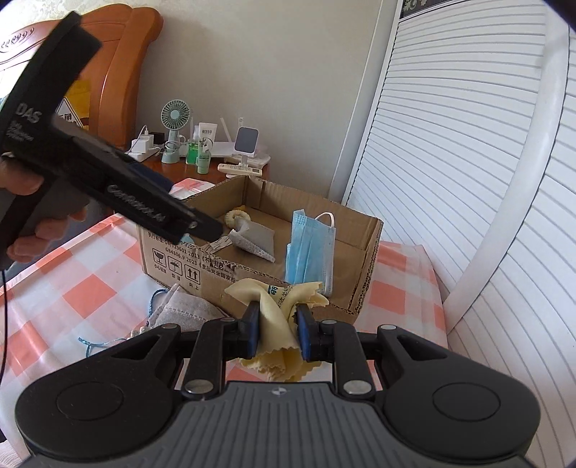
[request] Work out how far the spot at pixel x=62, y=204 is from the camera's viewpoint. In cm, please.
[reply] 11.8cm
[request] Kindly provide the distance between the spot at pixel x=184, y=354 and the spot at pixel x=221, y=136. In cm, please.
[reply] 100.4cm
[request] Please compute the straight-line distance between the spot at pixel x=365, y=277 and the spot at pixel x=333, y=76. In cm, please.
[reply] 89.3cm
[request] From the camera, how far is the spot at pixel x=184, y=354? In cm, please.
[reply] 8.5cm
